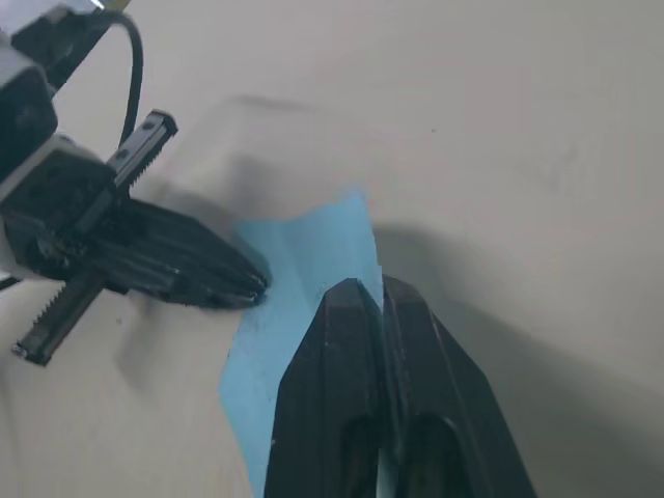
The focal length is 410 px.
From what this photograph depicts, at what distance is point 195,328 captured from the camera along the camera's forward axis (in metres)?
0.186

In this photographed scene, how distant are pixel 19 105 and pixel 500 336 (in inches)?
6.80

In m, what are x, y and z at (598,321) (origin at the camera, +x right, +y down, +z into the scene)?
(0.068, 0.019, 0.103)

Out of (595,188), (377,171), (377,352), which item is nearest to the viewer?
(377,352)

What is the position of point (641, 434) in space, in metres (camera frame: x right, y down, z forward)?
(0.069, 0.042, 0.090)

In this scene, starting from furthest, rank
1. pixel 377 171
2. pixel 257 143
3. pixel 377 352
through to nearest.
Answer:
pixel 257 143 → pixel 377 171 → pixel 377 352

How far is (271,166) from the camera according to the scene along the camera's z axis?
21.3 cm

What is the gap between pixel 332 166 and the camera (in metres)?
0.185

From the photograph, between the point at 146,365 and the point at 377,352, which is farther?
the point at 146,365

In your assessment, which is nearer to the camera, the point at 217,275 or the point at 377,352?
the point at 377,352

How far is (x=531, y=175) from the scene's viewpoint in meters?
0.132

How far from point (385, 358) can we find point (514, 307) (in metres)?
0.064

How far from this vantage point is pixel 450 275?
0.427ft

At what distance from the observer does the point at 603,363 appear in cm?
9.9

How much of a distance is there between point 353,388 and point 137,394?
163 millimetres

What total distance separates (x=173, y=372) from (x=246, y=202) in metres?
0.088

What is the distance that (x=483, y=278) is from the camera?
12.4cm

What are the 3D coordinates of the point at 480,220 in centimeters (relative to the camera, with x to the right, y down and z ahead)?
(4.9, -0.8, 13.4)

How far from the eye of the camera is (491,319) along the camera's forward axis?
4.63 inches

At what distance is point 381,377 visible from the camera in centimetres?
6.8

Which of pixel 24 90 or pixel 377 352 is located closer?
pixel 377 352

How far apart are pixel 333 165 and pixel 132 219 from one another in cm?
8.9

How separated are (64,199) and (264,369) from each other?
100mm
